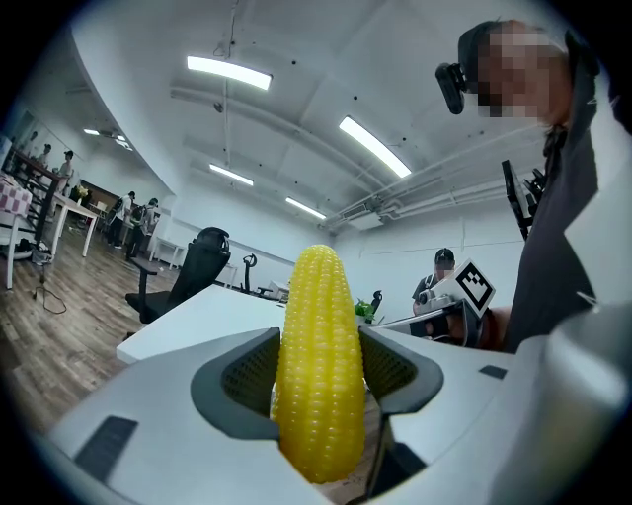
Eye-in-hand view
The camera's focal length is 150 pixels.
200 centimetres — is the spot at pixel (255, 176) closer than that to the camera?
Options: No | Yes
No
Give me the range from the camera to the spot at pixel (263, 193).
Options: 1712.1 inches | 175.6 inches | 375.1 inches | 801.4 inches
175.6 inches
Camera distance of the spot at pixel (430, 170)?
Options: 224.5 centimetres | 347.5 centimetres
224.5 centimetres
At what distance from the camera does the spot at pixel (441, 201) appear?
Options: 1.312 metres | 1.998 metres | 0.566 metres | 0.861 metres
1.998 metres
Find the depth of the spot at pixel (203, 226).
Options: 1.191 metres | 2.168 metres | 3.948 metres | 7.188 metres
3.948 metres
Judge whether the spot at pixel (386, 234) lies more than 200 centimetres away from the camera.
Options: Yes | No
Yes
